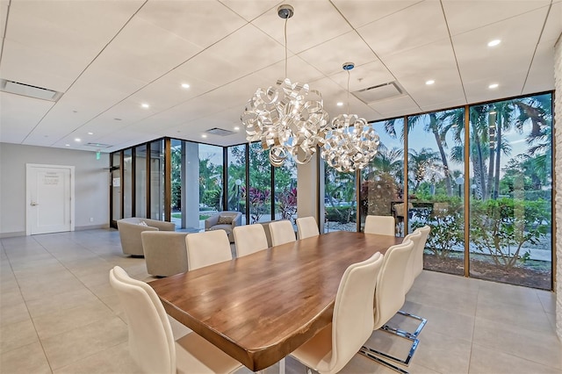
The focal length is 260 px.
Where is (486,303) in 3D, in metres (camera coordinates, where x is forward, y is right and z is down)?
(3.24, 2.56, 1.45)

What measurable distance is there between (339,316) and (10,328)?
3389 mm

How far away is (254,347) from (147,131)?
621 cm

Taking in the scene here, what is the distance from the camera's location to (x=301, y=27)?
2.23 m

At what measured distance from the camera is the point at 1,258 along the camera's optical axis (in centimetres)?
530

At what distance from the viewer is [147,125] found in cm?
555

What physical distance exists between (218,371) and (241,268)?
0.85 m

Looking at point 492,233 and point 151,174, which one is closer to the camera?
point 492,233

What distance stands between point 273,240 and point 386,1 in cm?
266

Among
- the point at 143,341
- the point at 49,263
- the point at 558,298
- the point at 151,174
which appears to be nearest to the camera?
the point at 143,341

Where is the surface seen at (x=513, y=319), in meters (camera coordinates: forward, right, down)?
(2.84, 2.53, 1.44)

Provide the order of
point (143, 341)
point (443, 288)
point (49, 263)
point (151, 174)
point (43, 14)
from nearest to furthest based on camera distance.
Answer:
1. point (143, 341)
2. point (43, 14)
3. point (443, 288)
4. point (49, 263)
5. point (151, 174)

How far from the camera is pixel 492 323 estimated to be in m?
2.74

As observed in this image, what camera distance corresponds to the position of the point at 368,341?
244 cm

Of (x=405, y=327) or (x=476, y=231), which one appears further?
(x=476, y=231)

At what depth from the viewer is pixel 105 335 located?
2.51 m

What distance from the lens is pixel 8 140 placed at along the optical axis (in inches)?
285

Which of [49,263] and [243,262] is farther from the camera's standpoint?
[49,263]

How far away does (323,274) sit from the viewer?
204 centimetres

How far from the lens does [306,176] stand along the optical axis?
19.5ft

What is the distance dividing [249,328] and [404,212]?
4508 millimetres

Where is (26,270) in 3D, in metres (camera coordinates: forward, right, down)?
(4.52, -4.42, 1.46)

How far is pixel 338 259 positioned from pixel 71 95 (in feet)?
14.3
